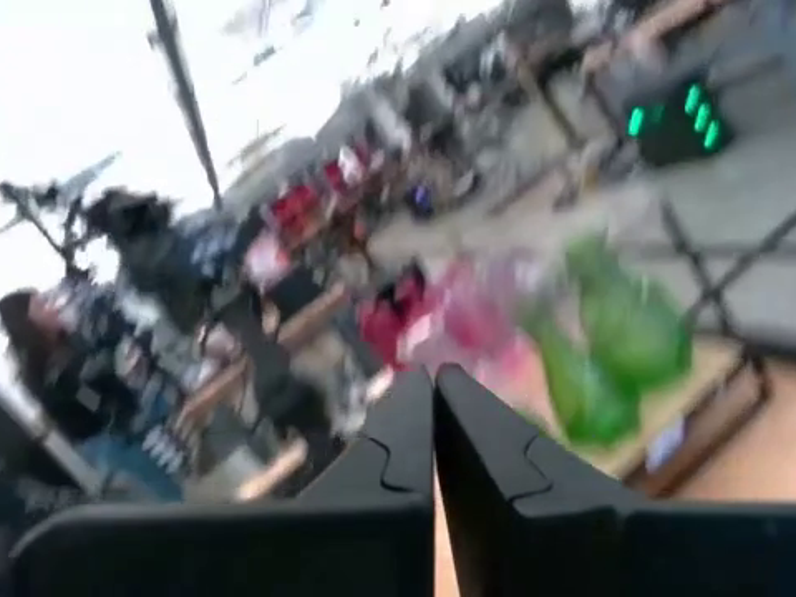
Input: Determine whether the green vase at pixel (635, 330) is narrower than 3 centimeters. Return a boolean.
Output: False
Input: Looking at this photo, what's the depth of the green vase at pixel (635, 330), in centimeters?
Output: I'd estimate 41.0 centimeters.
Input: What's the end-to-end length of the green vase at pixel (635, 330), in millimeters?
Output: Approximately 128 millimeters.
